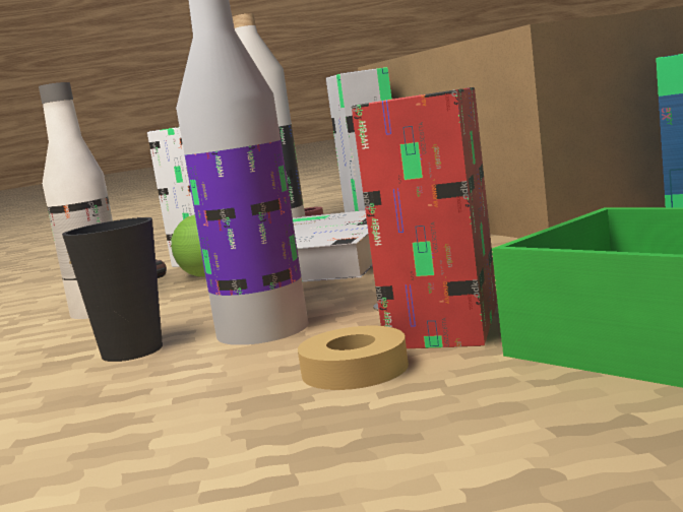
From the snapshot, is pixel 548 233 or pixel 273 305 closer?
pixel 548 233

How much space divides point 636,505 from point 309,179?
1718 millimetres

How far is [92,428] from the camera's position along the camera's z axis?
1.524ft

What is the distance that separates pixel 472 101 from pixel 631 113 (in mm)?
355

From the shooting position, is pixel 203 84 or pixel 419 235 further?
pixel 203 84

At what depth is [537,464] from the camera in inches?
13.80

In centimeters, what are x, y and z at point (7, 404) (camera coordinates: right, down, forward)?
(-23.3, 10.4, 53.0)

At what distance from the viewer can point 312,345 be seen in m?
0.506

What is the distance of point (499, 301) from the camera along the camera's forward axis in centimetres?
48.7

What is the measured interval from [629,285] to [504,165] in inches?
17.73

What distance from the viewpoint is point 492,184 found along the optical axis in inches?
34.76

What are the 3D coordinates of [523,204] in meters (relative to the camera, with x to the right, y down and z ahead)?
(0.195, -0.055, 0.840)

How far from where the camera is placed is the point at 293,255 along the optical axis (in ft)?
1.989

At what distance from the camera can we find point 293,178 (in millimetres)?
1083

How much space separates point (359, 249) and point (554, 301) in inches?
13.43

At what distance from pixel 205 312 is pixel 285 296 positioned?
148 millimetres

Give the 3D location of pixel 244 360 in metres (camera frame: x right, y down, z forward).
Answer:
(-0.070, 0.075, 0.559)

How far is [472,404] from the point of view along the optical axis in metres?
0.426

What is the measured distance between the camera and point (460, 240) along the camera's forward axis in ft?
1.664

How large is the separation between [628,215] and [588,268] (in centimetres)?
13.4
